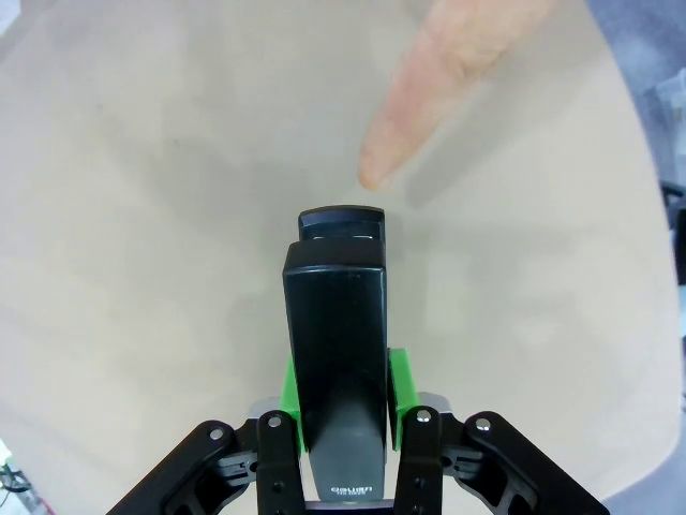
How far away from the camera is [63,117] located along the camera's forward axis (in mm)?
181

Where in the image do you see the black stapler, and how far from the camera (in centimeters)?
(334, 311), 10.1 centimeters

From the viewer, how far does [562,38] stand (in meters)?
0.144

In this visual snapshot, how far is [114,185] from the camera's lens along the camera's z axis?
18.8 cm

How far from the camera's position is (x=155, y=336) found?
0.207m

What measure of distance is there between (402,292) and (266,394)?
9.6 centimetres

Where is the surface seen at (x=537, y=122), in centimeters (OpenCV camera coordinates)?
(9.0, -6.6, 15.7)

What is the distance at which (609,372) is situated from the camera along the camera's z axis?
18.2 cm

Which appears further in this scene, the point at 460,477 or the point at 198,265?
the point at 198,265

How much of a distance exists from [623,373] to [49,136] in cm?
37.9

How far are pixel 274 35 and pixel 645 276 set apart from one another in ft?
0.747

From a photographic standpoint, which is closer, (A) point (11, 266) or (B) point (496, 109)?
(B) point (496, 109)

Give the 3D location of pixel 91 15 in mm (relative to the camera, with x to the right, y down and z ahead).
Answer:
(-153, -151, 164)

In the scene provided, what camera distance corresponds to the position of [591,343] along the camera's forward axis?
18.0 centimetres

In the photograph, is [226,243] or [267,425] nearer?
[267,425]

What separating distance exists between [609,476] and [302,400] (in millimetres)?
248

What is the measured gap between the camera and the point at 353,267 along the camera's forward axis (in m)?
0.097

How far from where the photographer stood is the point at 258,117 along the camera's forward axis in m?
0.172
